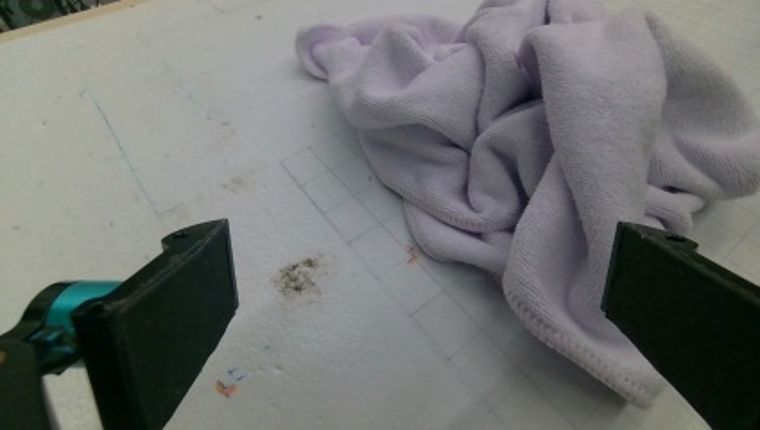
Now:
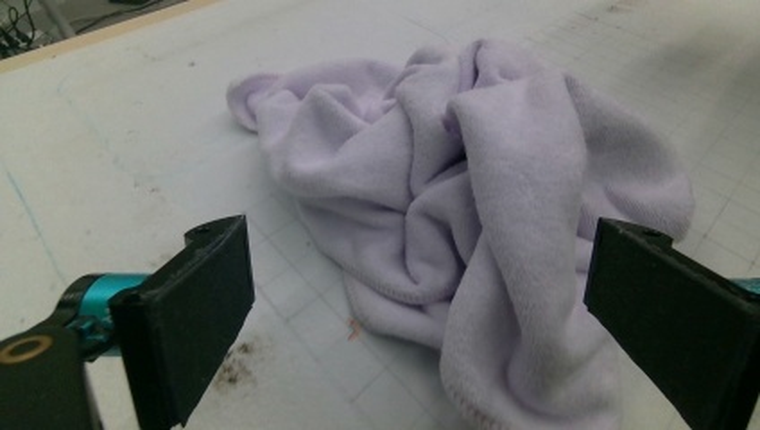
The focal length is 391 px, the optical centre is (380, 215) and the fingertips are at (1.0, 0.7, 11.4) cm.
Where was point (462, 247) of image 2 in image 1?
[527, 179]
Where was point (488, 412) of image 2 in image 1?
[551, 322]
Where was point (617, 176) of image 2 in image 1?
[688, 127]
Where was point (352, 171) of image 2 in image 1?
[424, 99]
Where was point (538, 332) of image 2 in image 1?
[607, 246]
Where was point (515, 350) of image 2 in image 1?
[578, 273]
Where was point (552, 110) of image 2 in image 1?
[634, 41]
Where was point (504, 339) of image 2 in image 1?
[568, 261]
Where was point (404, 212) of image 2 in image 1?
[469, 147]
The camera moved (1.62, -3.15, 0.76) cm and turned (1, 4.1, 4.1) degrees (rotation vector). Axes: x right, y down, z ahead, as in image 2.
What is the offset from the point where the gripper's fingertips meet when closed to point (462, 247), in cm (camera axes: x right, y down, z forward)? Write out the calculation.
Same point in image 1: (527, 179)
Lens distortion: small
With the camera's turn undone = (527, 179) rotated by (-1, -4.1, -4.1) degrees = (493, 177)
Shift in y = 177 - 247 = -70 px
Pixels from centre = 177 - 215 = -38 px
Depth = (focal length * move down - pixels from centre * move ahead) / shift = (391 * (-3.15) - (-38) * 0.76) / (-70) = (-1231.65 - (-28.88)) / (-70) = -1202.77 / (-70) = 17.2 cm
Right of the camera = (x - centre x) * depth / focal length = (462 - 380) * 17.2 / 391 = 3.6 cm
Down from the camera = (y - centre y) * depth / focal length = (247 - 215) * 17.2 / 391 = 1.4 cm
From the fingertips = (right, down, depth) - fingertips = (3.6, 1.4, 17.2) - (1.0, 0.7, 11.4) = (2.6, 0.7, 5.8) cm
Is that point where the fingertips would close? no
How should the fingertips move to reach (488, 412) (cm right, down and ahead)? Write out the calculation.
Same point in image 1: (551, 322)
Lens distortion: small
With the camera's turn undone = (551, 322) rotated by (-1, -4.1, -4.1) degrees = (527, 315)
Shift in y = 315 - 412 = -97 px
Pixels from centre = 315 - 215 = 100 px
Depth = (focal length * move down - pixels from centre * move ahead) / shift = (391 * (-3.15) - 100 * 0.76) / (-97) = (-1231.65 - 76) / (-97) = -1307.65 / (-97) = 13.5 cm
Right of the camera = (x - centre x) * depth / focal length = (488 - 380) * 13.5 / 391 = 3.7 cm
Down from the camera = (y - centre y) * depth / focal length = (412 - 215) * 13.5 / 391 = 6.8 cm
From the fingertips = (right, down, depth) - fingertips = (3.7, 6.8, 13.5) - (1.0, 0.7, 11.4) = (2.7, 6.1, 2.1) cm
Is that point where the fingertips would close? no
